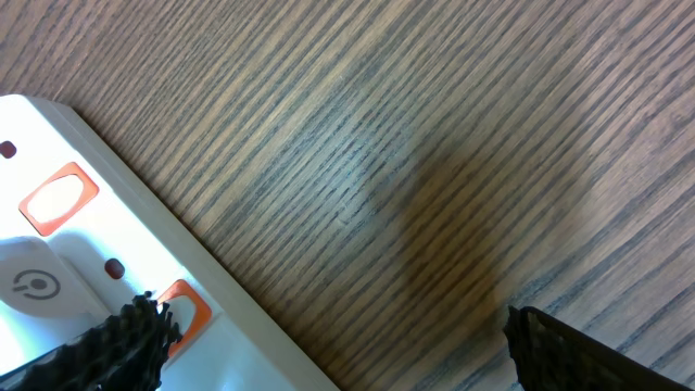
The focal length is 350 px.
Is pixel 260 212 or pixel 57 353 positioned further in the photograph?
pixel 260 212

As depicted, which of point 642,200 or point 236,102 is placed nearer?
point 642,200

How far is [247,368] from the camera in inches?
4.05

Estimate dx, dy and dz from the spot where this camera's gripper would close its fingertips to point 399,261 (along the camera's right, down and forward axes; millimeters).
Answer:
(18, -13, 21)

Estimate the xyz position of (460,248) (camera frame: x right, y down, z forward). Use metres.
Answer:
(0.037, 0.017, 0.112)

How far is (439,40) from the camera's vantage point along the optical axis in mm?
113

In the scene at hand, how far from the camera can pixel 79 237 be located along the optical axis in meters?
0.109

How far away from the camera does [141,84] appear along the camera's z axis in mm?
133

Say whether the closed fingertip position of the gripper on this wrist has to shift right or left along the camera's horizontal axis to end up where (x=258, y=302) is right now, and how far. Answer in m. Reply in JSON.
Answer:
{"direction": "left", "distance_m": 0.030}

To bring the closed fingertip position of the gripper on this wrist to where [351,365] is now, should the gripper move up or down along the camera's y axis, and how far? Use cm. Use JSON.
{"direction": "down", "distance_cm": 2.3}

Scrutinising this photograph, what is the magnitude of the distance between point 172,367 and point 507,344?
0.102 meters

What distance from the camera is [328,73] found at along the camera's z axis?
12.0 centimetres

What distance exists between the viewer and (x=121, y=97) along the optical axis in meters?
0.135

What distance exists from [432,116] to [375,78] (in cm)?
2.3

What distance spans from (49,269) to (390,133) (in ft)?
0.341

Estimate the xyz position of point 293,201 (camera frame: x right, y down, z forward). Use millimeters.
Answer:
(-18, 3, 122)

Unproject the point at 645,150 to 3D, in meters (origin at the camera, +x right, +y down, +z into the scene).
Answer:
(0.089, -0.013, 0.103)

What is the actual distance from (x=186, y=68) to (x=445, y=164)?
10.0 cm

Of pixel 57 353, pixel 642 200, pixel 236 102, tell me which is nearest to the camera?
pixel 57 353

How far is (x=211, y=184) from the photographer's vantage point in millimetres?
128

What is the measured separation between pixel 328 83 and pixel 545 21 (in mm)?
70

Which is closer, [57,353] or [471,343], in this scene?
[57,353]

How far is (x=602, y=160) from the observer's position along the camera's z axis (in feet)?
0.344

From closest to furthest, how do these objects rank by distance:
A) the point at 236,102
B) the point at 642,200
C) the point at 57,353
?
the point at 57,353, the point at 642,200, the point at 236,102

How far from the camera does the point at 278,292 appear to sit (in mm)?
123

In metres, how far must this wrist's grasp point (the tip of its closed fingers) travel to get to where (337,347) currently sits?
0.030

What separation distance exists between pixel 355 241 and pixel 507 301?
5.1 centimetres
